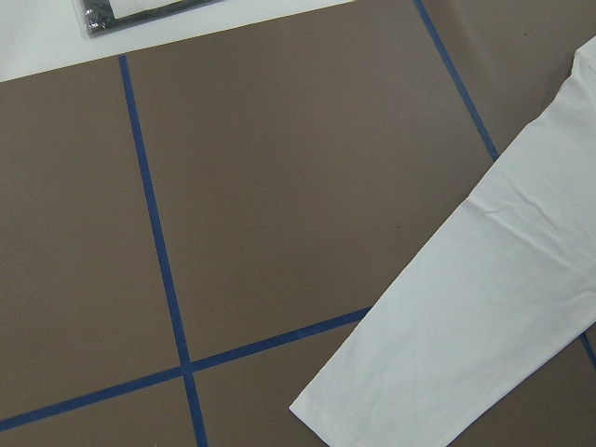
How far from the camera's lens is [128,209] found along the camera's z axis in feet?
1.60

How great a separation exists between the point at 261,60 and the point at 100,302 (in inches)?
13.74

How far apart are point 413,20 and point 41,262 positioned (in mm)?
546

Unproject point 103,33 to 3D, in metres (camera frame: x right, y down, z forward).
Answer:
(-0.311, -0.308, 0.690)

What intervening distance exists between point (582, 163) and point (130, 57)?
0.57 m

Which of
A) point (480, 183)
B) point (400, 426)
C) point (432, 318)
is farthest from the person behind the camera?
point (480, 183)

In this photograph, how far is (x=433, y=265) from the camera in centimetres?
47.2

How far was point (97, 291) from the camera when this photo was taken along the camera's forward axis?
1.500ft

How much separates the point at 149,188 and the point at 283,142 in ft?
0.54

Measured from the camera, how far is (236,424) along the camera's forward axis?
1.372 feet

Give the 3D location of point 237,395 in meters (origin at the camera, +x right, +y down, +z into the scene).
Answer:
(-0.060, 0.167, 0.427)

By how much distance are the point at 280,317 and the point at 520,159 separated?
0.34 meters

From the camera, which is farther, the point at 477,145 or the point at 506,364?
the point at 477,145

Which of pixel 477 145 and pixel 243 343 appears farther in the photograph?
pixel 477 145

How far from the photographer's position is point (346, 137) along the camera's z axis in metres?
0.52

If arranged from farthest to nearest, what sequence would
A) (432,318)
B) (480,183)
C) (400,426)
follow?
(480,183)
(432,318)
(400,426)

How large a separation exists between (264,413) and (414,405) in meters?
0.15

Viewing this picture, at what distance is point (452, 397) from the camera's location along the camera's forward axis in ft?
1.41

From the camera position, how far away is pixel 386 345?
44.4 centimetres

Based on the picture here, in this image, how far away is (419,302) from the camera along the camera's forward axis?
0.46 metres

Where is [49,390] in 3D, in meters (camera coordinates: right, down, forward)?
(-0.245, 0.162, 0.425)

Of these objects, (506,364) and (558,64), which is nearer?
(506,364)

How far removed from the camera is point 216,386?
1.408 feet
